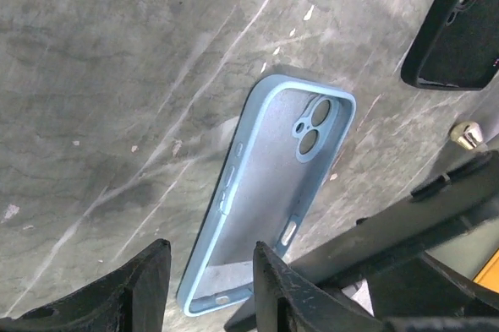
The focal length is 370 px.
Query: If you stood beside the camera facing the same way as the lens, which side is the black phone case @ (454, 60) on, right or left?
Result: right
Query: Which side should I shove the black phone case @ (454, 60) from, left or right, so it slides out of the frame across the closer side edge?
Result: left
